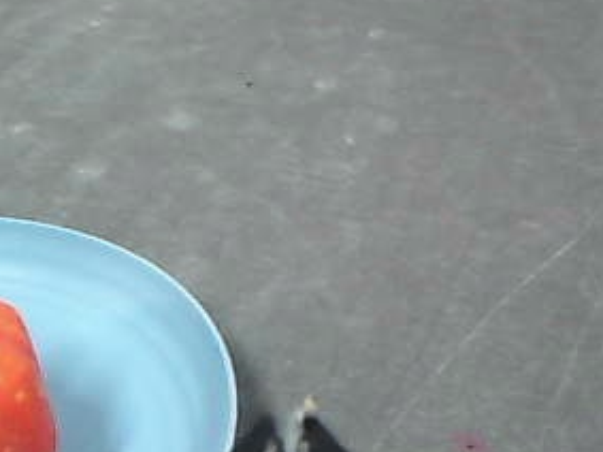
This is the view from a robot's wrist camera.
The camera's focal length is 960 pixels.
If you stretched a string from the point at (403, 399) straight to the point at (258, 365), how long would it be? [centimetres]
5.0 centimetres
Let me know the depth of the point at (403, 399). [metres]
0.310 metres
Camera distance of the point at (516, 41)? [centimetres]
57.4 centimetres
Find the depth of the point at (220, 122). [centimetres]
46.9 centimetres
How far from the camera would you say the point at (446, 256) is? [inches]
15.0 inches
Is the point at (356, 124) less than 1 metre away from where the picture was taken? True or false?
true
